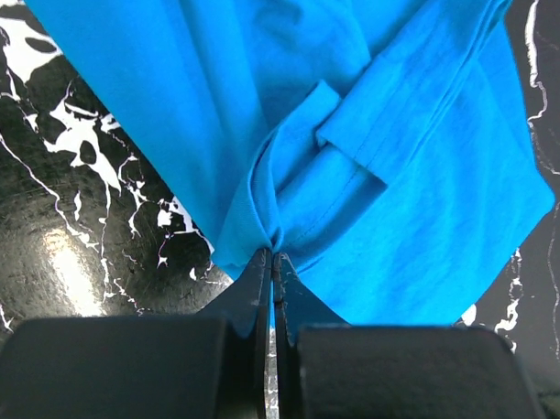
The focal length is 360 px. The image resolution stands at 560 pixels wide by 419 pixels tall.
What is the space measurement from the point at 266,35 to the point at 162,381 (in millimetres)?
156

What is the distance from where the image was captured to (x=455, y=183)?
0.188m

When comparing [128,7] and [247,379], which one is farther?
[128,7]

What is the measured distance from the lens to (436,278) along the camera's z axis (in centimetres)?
18.8

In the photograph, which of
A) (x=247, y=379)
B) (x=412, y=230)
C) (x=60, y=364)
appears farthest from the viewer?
(x=412, y=230)

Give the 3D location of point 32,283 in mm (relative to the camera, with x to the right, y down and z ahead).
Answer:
(-105, 31, 149)

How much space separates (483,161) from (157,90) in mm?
170

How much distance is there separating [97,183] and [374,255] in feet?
0.432

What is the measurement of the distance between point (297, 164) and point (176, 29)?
0.074 m

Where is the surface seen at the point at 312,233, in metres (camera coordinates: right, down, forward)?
(0.015, 0.011, 0.160)

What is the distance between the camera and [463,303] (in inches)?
7.84

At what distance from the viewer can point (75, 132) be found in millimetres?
145

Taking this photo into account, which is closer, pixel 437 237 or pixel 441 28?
pixel 441 28

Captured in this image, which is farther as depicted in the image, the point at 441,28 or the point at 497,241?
the point at 497,241

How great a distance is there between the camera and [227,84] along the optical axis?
0.487ft

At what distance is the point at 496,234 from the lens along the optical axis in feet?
0.677

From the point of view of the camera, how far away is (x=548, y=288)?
0.264 metres

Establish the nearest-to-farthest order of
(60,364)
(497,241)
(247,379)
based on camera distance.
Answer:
(60,364) < (247,379) < (497,241)

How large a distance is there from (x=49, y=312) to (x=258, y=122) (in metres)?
0.123

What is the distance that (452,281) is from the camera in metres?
0.192

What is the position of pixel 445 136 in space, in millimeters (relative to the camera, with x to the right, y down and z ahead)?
(85, -37, 183)

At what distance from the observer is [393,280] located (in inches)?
7.16
